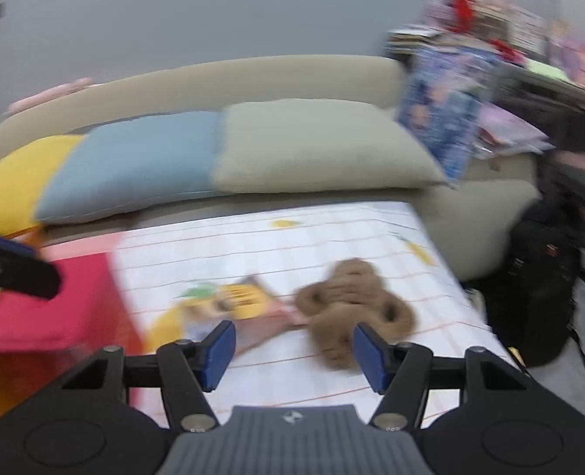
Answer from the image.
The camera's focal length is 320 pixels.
- pixel [439, 53] distance to camera: 71.9 cm
- closest between pixel [533, 117] and pixel [502, 248]: pixel [502, 248]
- depth to pixel [461, 342]: 30.1 cm
- camera range to pixel [427, 289]: 38.1 cm
- pixel [86, 98] camera distance: 106.5 cm
- pixel [91, 217] camera range: 56.8 cm
- Euclidean pixel [86, 98]–pixel [533, 117]: 205.9 cm
- dist pixel [427, 289] to pixel [91, 217]: 60.8 cm
